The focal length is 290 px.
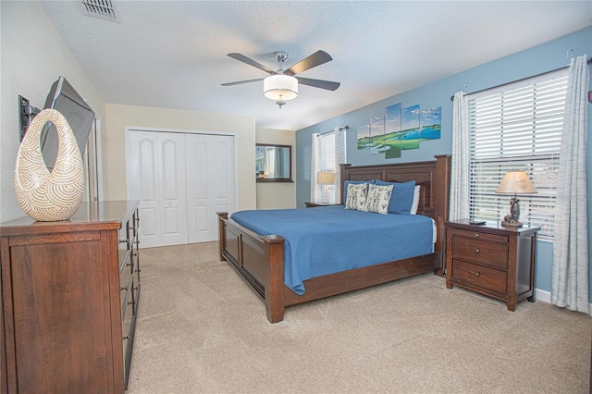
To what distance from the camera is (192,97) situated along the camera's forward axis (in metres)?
4.43

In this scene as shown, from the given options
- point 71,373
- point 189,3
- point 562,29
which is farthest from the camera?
point 562,29

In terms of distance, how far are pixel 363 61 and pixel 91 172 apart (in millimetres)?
3557

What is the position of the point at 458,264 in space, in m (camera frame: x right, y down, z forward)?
(1.74, 0.73, 3.07)

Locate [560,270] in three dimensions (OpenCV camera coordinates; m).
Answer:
(2.40, 0.67, 2.60)

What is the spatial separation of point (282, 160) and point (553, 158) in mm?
5123

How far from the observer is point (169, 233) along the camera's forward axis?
5.27m

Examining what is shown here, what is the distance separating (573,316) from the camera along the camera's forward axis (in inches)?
97.6

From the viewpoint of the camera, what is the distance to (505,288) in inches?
105

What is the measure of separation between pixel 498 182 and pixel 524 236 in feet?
2.54

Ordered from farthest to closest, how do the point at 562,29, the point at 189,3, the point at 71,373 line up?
the point at 562,29
the point at 189,3
the point at 71,373

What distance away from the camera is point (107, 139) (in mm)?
4715

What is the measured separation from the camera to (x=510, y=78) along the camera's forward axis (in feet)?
9.93

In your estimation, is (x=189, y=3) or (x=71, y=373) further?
(x=189, y=3)

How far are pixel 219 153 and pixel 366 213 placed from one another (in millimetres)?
3208

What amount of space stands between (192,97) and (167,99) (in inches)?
17.3

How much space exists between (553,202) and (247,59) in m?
3.16

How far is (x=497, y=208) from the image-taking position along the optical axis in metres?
3.22

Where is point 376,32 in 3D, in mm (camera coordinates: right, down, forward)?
(709, -1454, 2531)

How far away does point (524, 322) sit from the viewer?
94.3 inches

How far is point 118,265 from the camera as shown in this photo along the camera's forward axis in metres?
1.42

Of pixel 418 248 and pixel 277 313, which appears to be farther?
pixel 418 248
